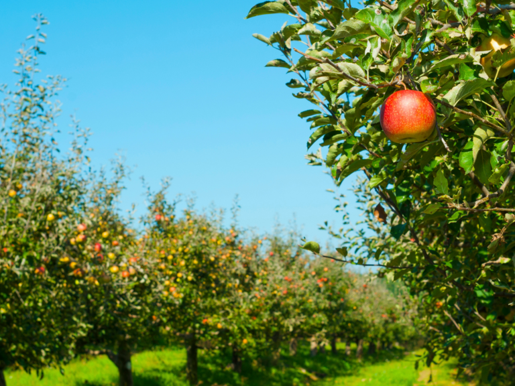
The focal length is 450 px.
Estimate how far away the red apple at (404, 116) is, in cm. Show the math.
Edges: (379, 118), (436, 118)
True size ≈ 24.7 cm
Apparent size = 436 − 379 = 57 px
Distance from the camera = focal length × true size / apparent size = 450 × 24.7 / 57 = 195.0 cm
